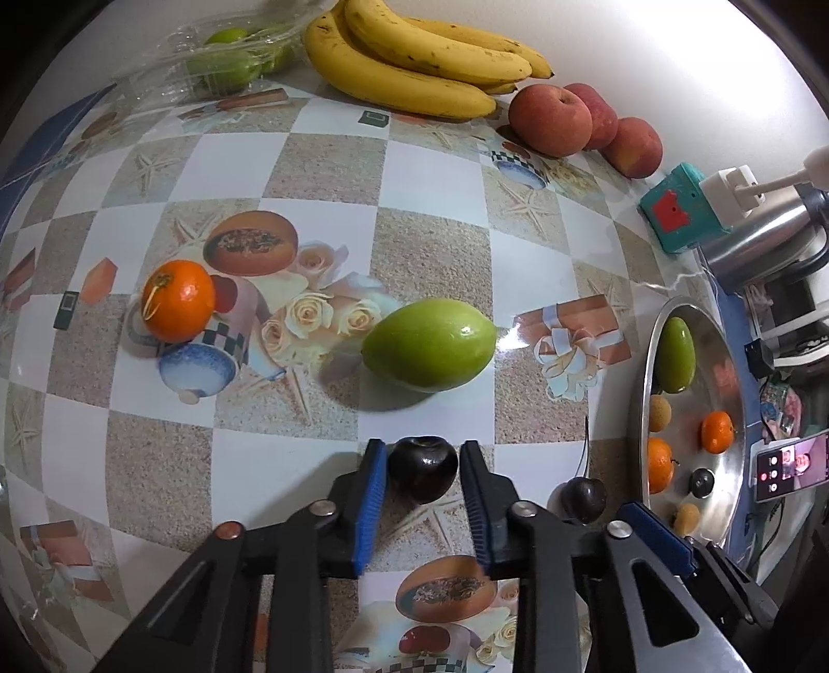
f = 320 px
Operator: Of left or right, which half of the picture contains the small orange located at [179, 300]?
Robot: Left.
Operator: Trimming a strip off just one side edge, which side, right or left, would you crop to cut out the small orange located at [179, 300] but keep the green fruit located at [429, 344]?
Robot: Left.
